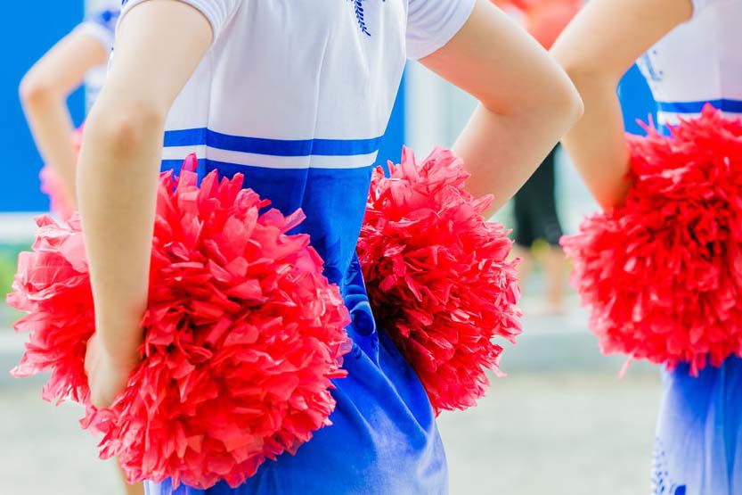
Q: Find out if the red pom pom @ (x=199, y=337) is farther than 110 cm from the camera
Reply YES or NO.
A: YES
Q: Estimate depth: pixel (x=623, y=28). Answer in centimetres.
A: 213.8
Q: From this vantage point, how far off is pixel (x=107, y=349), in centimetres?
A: 152.4
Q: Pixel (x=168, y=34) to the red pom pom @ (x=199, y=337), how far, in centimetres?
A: 28.9
